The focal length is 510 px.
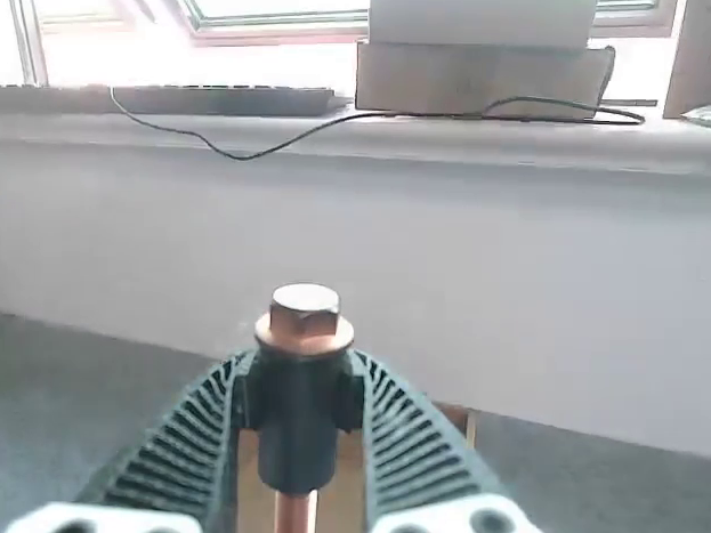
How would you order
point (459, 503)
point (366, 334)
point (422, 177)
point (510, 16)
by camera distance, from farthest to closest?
point (366, 334)
point (422, 177)
point (510, 16)
point (459, 503)

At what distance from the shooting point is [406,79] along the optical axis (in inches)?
15.70

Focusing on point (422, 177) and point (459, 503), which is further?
point (422, 177)

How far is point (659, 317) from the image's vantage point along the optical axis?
0.40 metres

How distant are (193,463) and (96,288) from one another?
591 mm

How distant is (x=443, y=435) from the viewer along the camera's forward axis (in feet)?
0.31

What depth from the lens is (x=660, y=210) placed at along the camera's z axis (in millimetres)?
369

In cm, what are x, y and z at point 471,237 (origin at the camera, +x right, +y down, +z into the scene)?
(9.7, -2.4, 42.6)

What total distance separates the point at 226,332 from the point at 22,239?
28.7 centimetres

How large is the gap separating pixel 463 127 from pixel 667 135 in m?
0.13

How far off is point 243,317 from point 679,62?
17.36 inches

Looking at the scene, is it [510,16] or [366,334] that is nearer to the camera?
[510,16]

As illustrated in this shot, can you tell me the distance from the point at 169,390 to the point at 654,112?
20.30 inches

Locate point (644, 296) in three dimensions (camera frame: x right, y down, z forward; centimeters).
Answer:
(22.2, 2.3, 39.5)

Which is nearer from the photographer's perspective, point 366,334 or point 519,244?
point 519,244

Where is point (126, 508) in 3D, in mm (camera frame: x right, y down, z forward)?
(-34, 36, 77)

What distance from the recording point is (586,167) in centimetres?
35.3

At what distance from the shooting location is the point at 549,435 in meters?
0.45

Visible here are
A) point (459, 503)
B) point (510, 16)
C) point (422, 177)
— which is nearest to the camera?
point (459, 503)

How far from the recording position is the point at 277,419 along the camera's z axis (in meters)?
0.12

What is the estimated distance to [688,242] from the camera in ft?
1.22

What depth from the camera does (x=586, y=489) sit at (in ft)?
1.30

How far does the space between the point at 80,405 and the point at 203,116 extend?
1.029 ft
